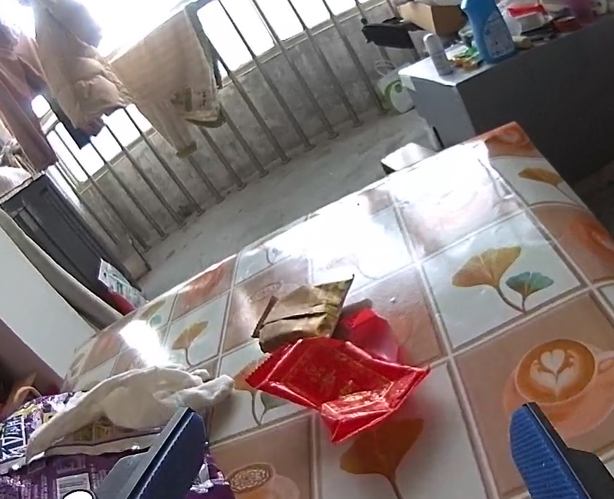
**how far away is the gold wrapper at (307, 315) from the camera in this shot
(in centimetres) Just the number.**
31

**how far away is the point at (196, 302) from the camera in this shot
(in centimetres) Just the number.**
48

**how far away is the red wrapper at (343, 381) from the camera in this shot
(in centimetres) Just the number.**
26

**how far away is the point at (322, 116) from the camera in this shot
(in centimetres) Just the number.**
227

**how far away is the point at (203, 21) from the camera in this shot
(in centimetres) Just the number.**
197

**how far away is the point at (236, 37) from the camera in this shot
(in centimetres) Just the number.**
203

**What's the distance to the point at (118, 278) from the camera position? (in centimetres) Just the number.**
174

